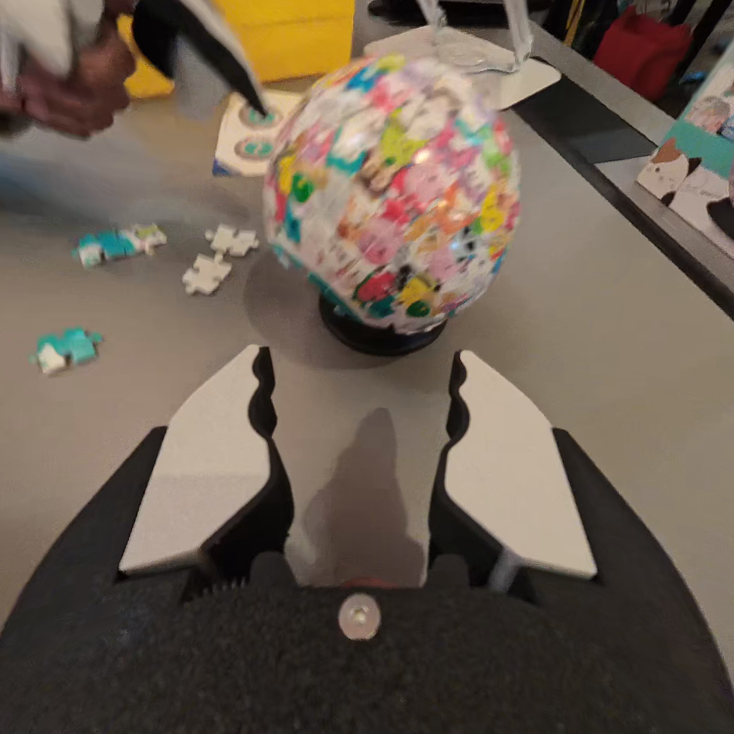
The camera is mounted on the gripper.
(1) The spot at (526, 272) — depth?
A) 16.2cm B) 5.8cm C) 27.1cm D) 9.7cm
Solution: C)
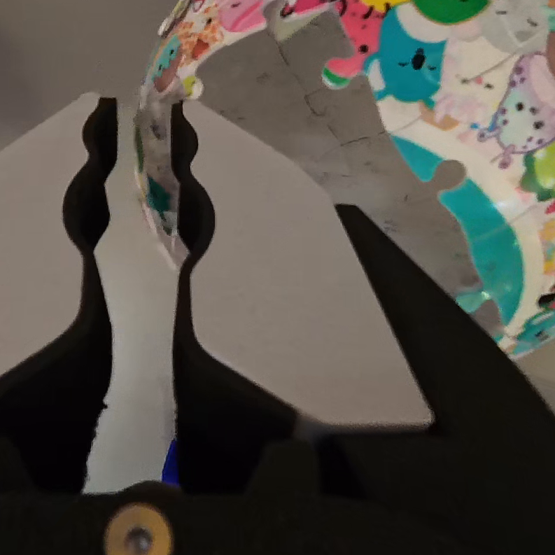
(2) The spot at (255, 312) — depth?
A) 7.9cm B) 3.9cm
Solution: A)
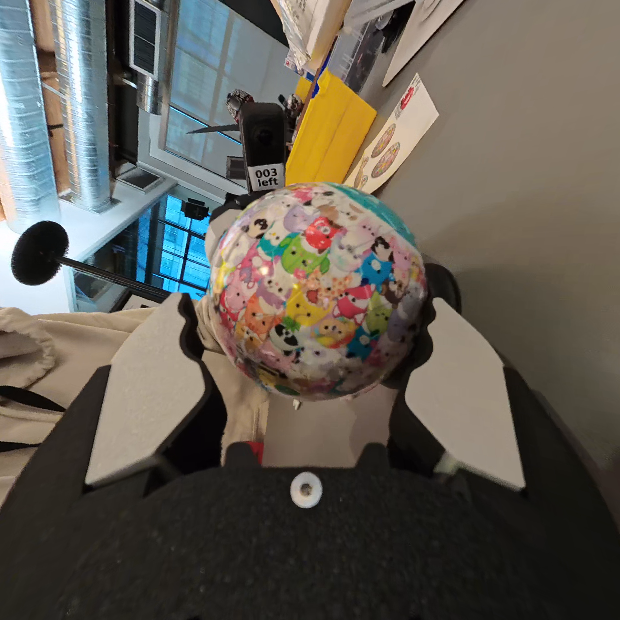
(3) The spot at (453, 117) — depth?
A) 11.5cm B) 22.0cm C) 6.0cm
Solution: B)
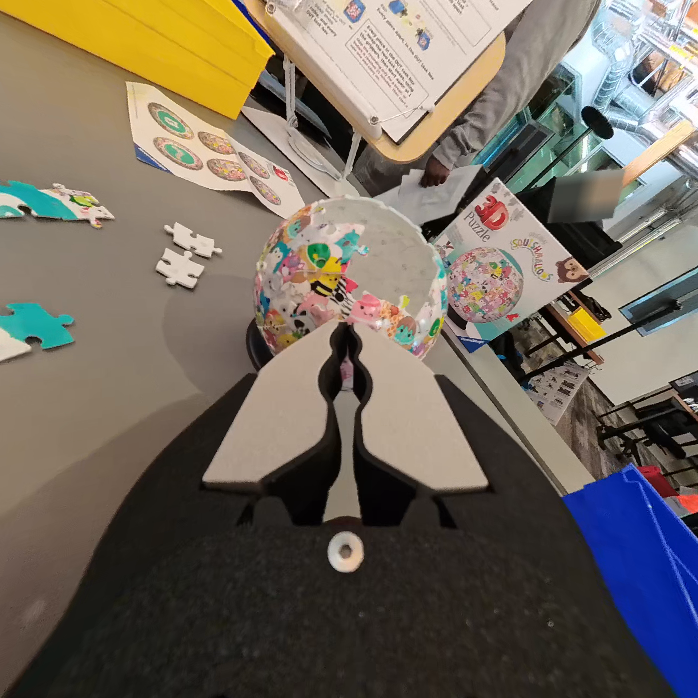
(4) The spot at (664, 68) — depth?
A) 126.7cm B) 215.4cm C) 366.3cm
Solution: C)
